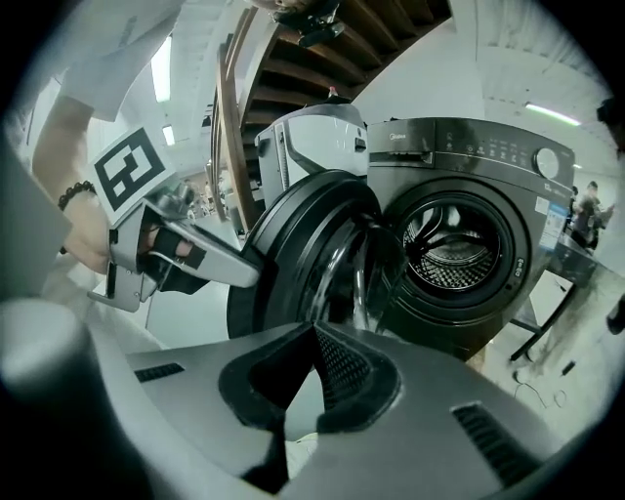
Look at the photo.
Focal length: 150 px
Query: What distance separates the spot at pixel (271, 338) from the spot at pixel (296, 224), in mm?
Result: 115 mm.
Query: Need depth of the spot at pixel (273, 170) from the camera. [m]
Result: 0.835 m.
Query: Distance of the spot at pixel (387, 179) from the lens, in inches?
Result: 15.6 in.
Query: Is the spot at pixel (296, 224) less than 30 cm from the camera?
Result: Yes.
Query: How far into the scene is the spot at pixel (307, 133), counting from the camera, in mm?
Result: 613 mm.
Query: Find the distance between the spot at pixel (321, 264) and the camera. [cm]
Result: 16.6 cm.
